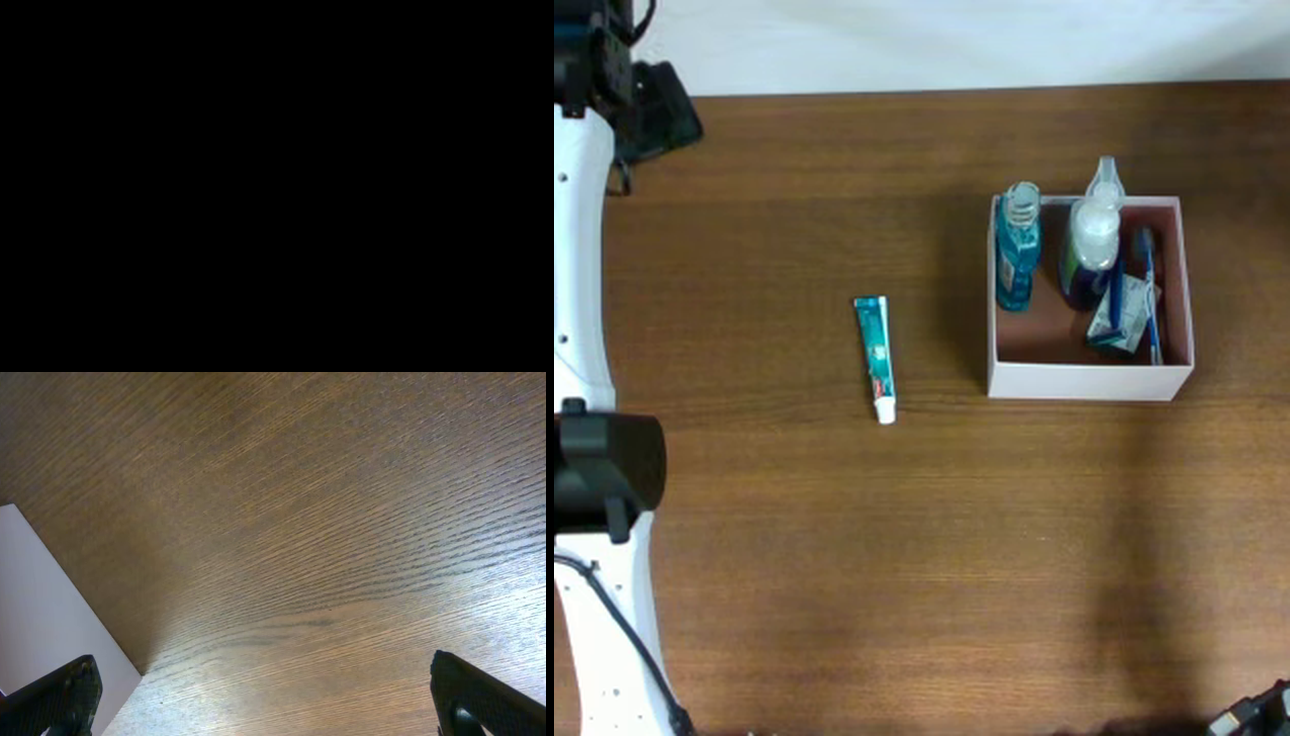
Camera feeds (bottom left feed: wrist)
**In a straight line, how far is the container at (x=18, y=604) from the fingertips (centimeters)?**
22.7

